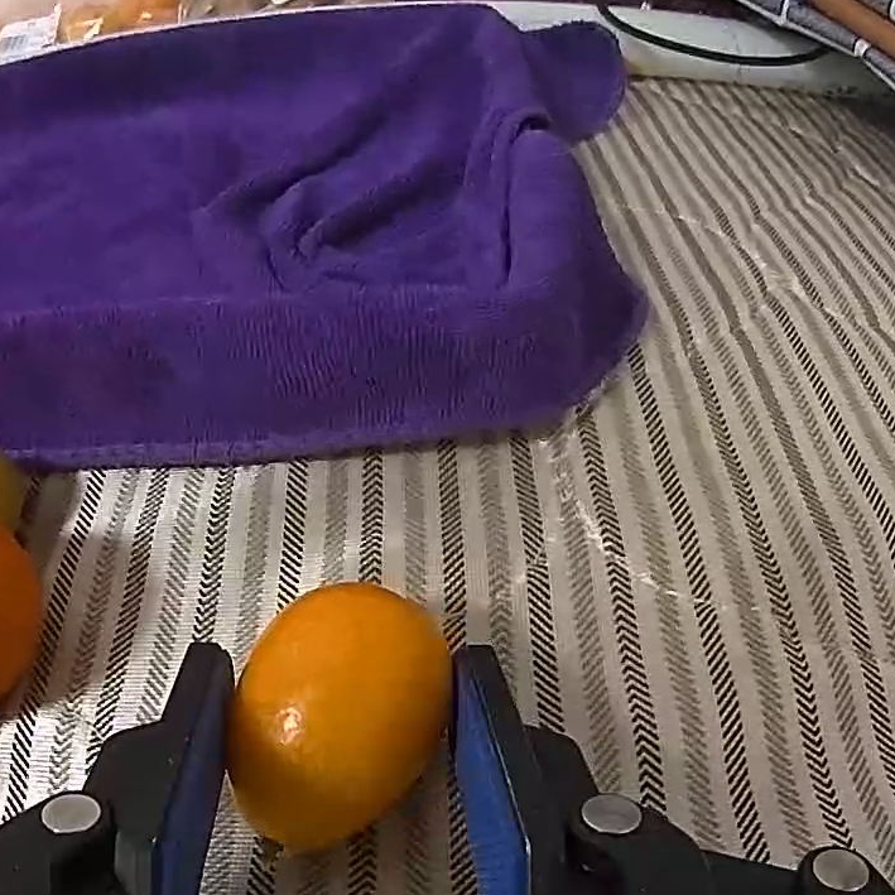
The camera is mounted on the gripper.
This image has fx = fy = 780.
**Question:** How much is the width of the yellow-orange fruit seen at (340,716)? (in mm) Format: JSON
**Answer:** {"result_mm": 30}

**Question:** If I'm looking through this camera, how far away is the yellow-orange fruit seen at (340,716)? (in mm) Format: JSON
**Answer:** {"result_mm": 99}

